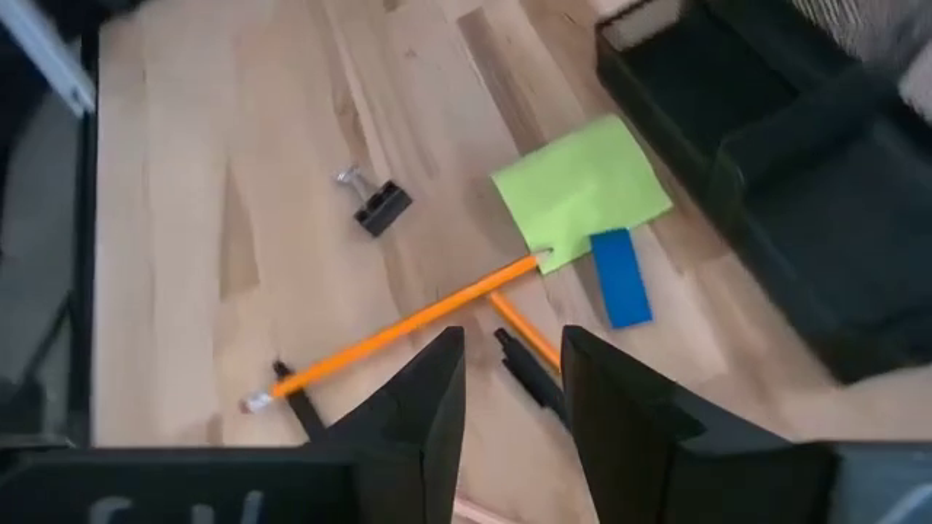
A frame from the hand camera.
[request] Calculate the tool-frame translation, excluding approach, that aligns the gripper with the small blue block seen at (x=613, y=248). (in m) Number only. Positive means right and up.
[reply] 0.059, -0.020
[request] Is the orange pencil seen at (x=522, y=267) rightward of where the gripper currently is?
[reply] yes
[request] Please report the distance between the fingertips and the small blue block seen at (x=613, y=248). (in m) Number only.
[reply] 0.143
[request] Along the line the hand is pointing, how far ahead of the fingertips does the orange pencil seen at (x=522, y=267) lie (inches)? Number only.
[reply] 5.3
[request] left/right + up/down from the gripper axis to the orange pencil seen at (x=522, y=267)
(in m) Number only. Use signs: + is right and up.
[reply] 0.013, -0.032
